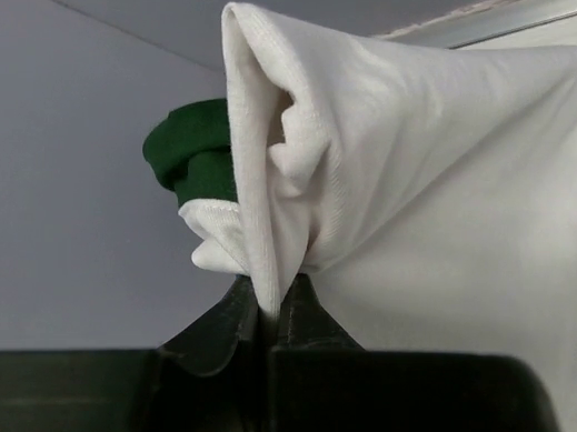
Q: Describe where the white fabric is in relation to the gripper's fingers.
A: The white fabric is pinched between the gripper's black fingers.
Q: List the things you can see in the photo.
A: A white cloth with a dark green part, a black gripper, and a plain grey surface behind them.
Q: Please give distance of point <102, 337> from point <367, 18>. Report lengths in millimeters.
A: 318
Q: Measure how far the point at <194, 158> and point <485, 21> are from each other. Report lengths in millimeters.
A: 264
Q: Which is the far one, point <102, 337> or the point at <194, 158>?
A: point <102, 337>
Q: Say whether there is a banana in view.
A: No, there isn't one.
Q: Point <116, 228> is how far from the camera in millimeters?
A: 351
